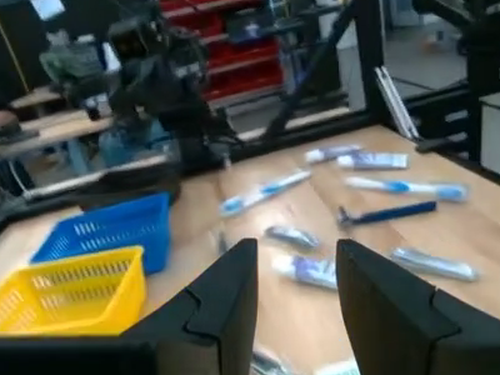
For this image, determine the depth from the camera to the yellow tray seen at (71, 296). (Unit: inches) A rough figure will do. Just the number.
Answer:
17
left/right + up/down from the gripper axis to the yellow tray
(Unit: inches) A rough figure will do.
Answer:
left 9 and down 8
